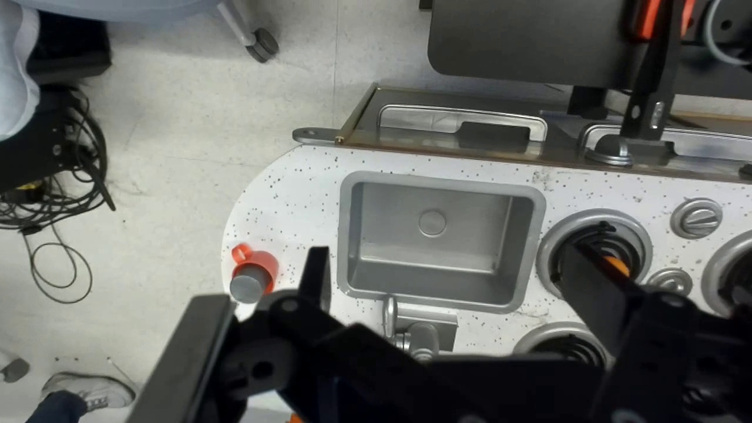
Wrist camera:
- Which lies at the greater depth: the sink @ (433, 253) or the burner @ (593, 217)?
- the sink
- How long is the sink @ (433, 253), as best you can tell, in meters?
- 0.255 meters
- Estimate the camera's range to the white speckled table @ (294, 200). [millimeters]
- 552 millimeters
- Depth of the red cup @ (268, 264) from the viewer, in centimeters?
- 56.7 centimeters
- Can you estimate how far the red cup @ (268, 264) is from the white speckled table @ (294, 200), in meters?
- 0.093 meters
